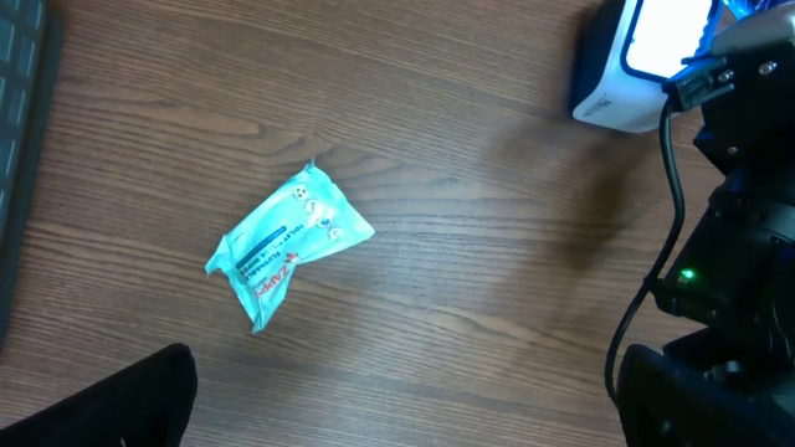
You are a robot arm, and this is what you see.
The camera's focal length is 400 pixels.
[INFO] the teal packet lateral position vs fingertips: left: 8 cm
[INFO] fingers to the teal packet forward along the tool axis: 22 cm
